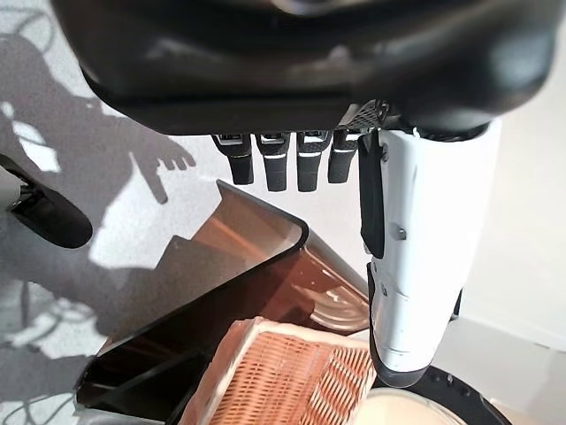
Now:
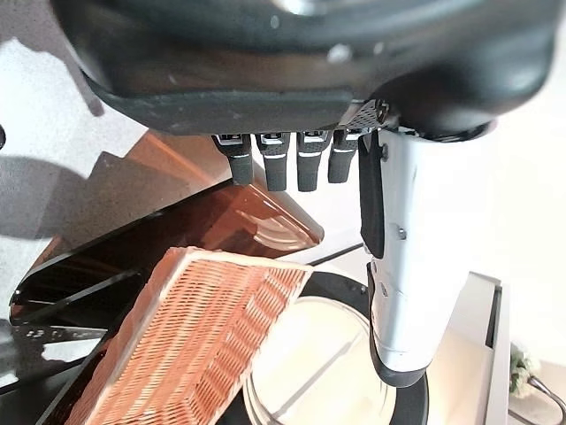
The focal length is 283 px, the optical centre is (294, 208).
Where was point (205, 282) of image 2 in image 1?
[267, 364]
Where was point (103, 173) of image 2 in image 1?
[172, 255]
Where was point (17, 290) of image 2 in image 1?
[85, 373]
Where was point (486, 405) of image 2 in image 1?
out of view
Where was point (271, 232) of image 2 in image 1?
[330, 309]
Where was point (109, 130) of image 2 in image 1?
[180, 216]
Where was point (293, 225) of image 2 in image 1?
[354, 297]
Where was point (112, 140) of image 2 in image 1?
[182, 225]
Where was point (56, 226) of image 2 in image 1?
[127, 306]
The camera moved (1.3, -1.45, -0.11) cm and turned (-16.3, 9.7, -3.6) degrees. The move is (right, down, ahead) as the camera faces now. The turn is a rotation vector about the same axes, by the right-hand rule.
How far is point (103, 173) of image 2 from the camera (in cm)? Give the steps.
Match in image 1: (172, 255)
Lens distortion: small
With the camera's turn undone = (172, 255) rotated by (16.3, -9.7, 3.6) degrees = (110, 164)
Parallax in y = 164 - 173 = -9 px, too small to triangulate
Depth ≈ 45.6 cm
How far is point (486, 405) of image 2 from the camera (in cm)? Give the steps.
Match in image 1: out of view, so can't triangulate
Depth ≈ 58.0 cm
